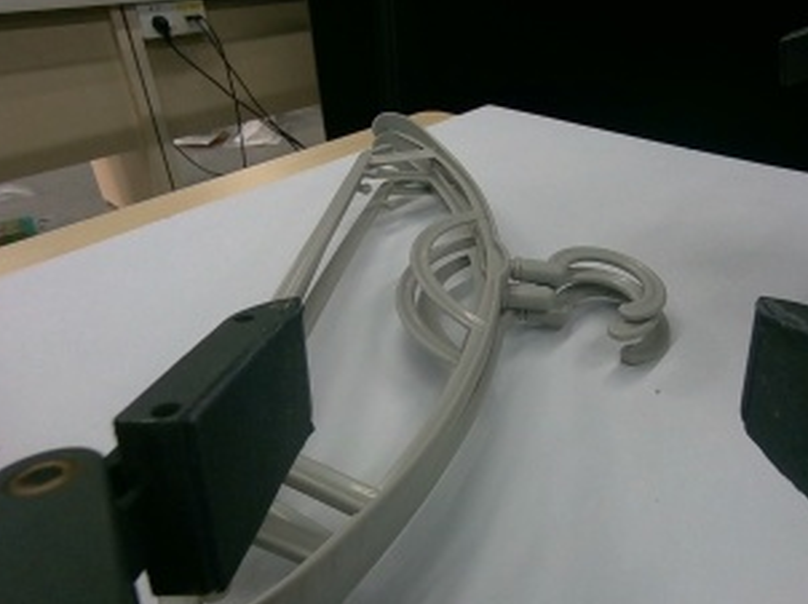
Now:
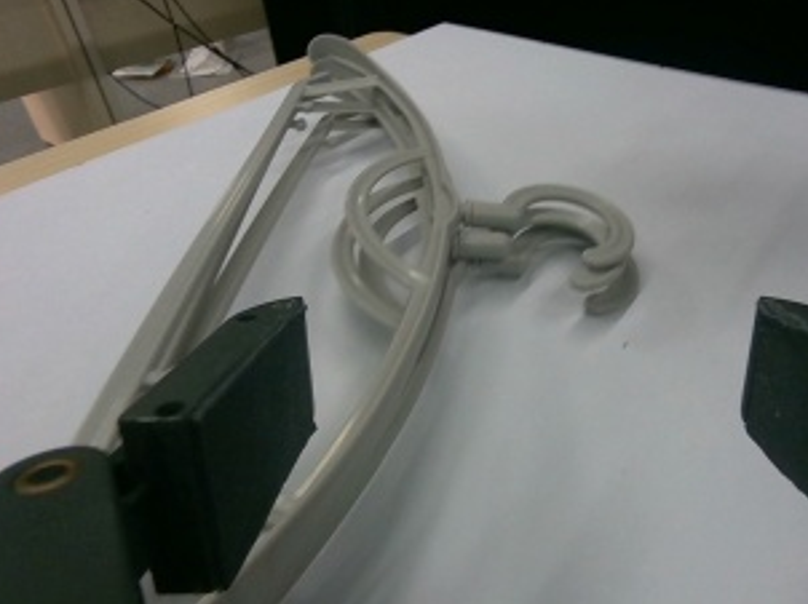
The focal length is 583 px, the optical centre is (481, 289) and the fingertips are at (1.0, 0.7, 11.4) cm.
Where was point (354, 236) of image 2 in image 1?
[417, 281]
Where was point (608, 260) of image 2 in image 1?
[643, 314]
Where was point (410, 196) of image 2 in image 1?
[464, 253]
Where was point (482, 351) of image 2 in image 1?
[527, 391]
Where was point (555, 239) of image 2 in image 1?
[593, 296]
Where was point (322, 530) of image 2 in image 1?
[383, 538]
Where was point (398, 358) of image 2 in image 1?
[460, 386]
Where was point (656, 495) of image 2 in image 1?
[686, 522]
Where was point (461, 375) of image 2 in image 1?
[508, 411]
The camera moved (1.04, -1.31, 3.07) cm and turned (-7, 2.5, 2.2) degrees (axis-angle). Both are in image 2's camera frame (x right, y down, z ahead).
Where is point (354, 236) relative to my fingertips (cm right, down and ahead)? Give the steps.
Match in image 1: (417, 281)
Lens distortion: small
Without the rotation = (417, 281) rotated by (7, -2.5, -2.2) degrees = (389, 212)
Parallax in x = 389 - 354 = 35 px
Pixels from centre = 389 - 481 = -92 px
Depth = (focal length * move right - pixels from centre * move ahead) / parallax = (583 * 1.04 - (-92) * 3.07) / 35 = (606.32 - (-282.44)) / 35 = 888.76 / 35 = 25.4 cm
Right of the camera = (x - centre x) * depth / focal length = (354 - 481) * 25.4 / 583 = -5.5 cm
Down from the camera = (y - centre y) * depth / focal length = (236 - 289) * 25.4 / 583 = -2.3 cm
From the fingertips = (right, down, depth) - fingertips = (-5.5, -2.3, 25.4) - (1.0, 0.7, 11.4) = (-6.5, -3.0, 14.0) cm
Between the fingers? no
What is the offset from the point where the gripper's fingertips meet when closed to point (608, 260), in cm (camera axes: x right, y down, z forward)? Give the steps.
Match in image 1: (643, 314)
Lens distortion: small
Without the rotation = (643, 314) rotated by (7, -2.5, -2.2) degrees = (616, 237)
Parallax in y = 237 - 260 = -23 px
Pixels from centre = 237 - 289 = -52 px
Depth = (focal length * move down - pixels from centre * move ahead) / parallax = (583 * (-1.31) - (-52) * 3.07) / (-23) = (-763.73 - (-159.64)) / (-23) = -604.09 / (-23) = 26.3 cm
Right of the camera = (x - centre x) * depth / focal length = (608 - 481) * 26.3 / 583 = 5.7 cm
Down from the camera = (y - centre y) * depth / focal length = (260 - 289) * 26.3 / 583 = -1.3 cm
From the fingertips = (right, down, depth) - fingertips = (5.7, -1.3, 26.3) - (1.0, 0.7, 11.4) = (4.7, -2.0, 14.9) cm
Between the fingers? no
